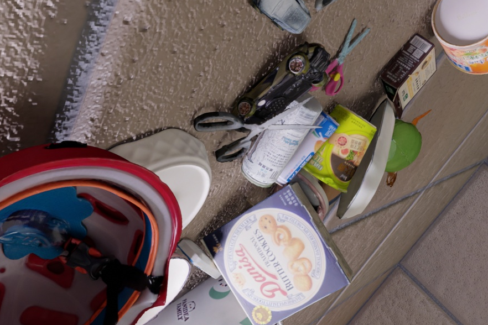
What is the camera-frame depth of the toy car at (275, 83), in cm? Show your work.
Edges: (242, 122), (325, 49)
True span across the line of sight ≈ 14.2 cm
Span in the image = √((325 - 242)² + (122 - 49)²) = 111 px
Focal length ≈ 510 px
Distance = focal length · true span / span in the image = 510 · 14.2 / 111 = 65.2 cm
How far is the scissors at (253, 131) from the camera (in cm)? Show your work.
Edges: (192, 121), (310, 101)
True span across the line of sight ≈ 15.3 cm
Span in the image = √((310 - 192)² + (121 - 101)²) = 120 px
Distance = focal length · true span / span in the image = 510 · 15.3 / 120 = 65.0 cm
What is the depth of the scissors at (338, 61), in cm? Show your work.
Edges: (367, 27), (326, 95)
True span across the line of sight ≈ 11.6 cm
Span in the image = √((367 - 326)² + (95 - 27)²) = 79 px
Distance = focal length · true span / span in the image = 510 · 11.6 / 79 = 74.9 cm
